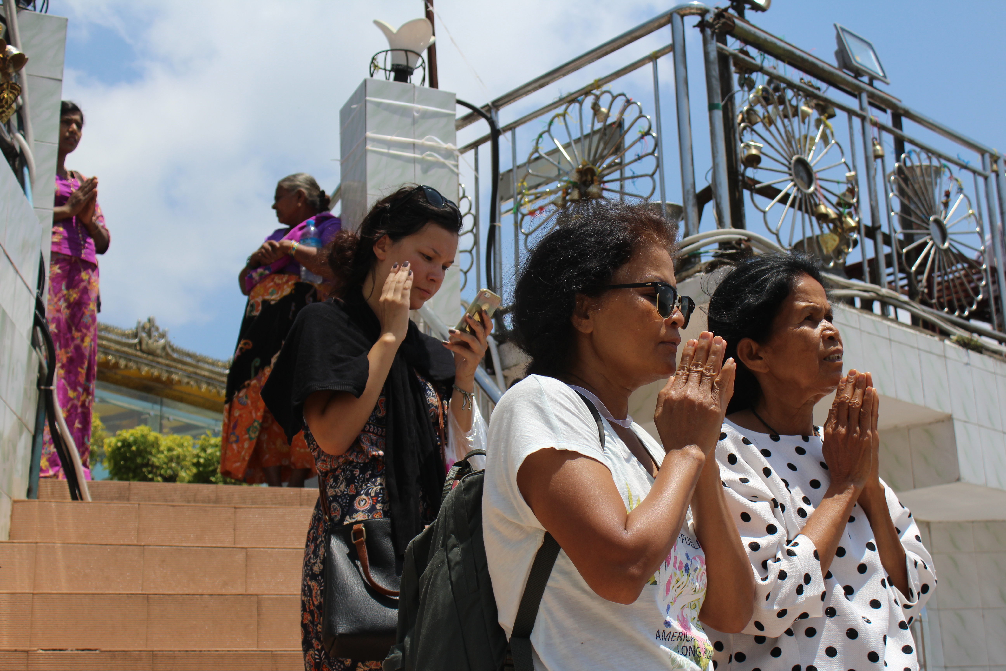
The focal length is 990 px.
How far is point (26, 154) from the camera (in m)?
5.488
